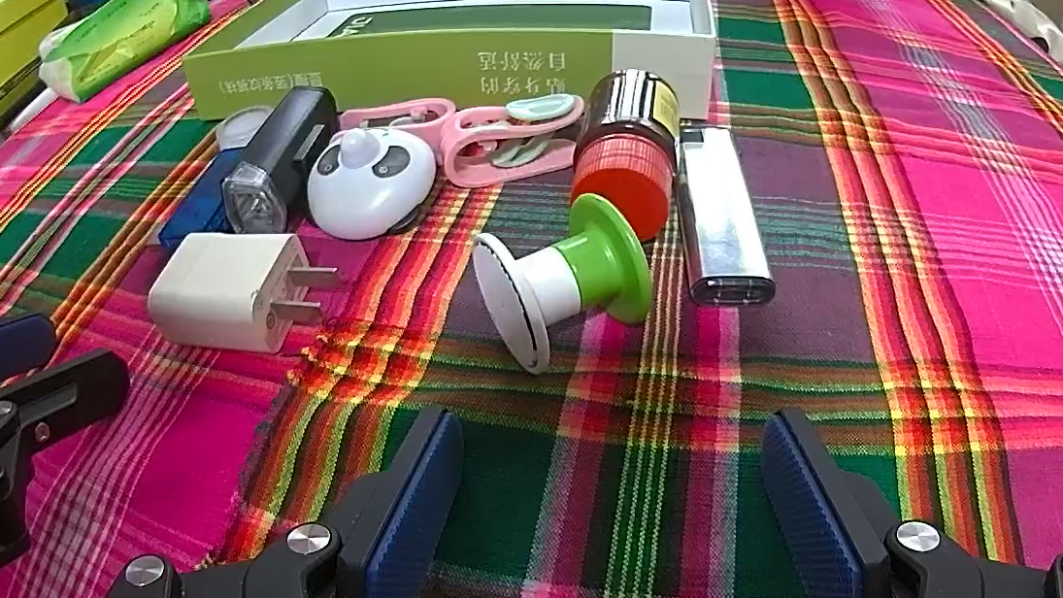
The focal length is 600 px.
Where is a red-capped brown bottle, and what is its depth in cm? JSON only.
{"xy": [627, 152], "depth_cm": 15.8}
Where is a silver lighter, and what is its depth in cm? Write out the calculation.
Position in the image: (724, 220)
Edge pixels: (682, 221), (753, 211)
Size in pixels = sqrt((753 - 682)**2 + (221 - 211)**2) = 72 px
Physical size ~ 2.1 cm
Distance = focal length * physical size / size in pixels = 600 * 2.1 / 72 = 17.5 cm
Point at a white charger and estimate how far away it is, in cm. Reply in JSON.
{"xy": [234, 293], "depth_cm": 13.1}
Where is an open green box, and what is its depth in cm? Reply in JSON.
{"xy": [457, 65], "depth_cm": 21.5}
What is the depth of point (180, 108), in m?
0.256
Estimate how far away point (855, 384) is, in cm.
13.5
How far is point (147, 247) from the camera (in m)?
0.173
